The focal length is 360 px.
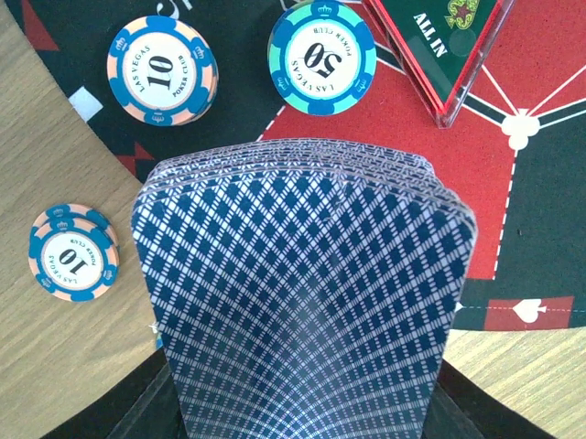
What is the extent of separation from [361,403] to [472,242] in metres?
0.041

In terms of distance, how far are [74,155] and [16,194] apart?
1.33 inches

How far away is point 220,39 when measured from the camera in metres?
0.146

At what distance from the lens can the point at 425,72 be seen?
0.146m

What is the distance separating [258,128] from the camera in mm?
154

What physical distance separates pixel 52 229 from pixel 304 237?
14.7 cm

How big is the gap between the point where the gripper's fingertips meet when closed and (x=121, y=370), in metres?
0.130

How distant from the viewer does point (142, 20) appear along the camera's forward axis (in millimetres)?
132

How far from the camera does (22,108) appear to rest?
0.503 feet

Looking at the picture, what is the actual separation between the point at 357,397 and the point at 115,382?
15.9cm

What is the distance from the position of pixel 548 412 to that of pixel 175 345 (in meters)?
0.219

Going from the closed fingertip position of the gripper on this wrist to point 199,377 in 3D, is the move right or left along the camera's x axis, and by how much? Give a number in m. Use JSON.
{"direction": "left", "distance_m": 0.019}

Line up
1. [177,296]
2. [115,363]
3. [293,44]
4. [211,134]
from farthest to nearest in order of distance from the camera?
1. [115,363]
2. [211,134]
3. [293,44]
4. [177,296]

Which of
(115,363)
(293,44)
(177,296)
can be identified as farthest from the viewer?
(115,363)

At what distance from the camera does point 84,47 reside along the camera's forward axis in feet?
0.479

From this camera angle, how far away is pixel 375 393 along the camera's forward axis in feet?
0.234

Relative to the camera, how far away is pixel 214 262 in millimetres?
61

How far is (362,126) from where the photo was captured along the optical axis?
0.508ft

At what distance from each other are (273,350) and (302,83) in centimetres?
10.1

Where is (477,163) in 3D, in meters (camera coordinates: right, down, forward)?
(0.083, -0.027, 0.159)

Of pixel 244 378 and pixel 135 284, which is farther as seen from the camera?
pixel 135 284

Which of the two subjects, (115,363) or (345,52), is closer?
(345,52)

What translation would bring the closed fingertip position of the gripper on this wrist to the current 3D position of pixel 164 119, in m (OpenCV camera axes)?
(-0.050, -0.075, 0.045)

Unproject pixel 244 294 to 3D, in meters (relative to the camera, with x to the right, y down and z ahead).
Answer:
(-0.008, 0.013, 0.064)

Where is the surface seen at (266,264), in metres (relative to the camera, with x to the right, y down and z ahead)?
(-0.004, 0.007, 0.062)

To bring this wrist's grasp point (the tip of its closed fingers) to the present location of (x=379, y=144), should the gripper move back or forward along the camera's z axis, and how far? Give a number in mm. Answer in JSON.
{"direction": "forward", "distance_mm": 62}

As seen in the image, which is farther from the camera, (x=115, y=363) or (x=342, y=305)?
(x=115, y=363)
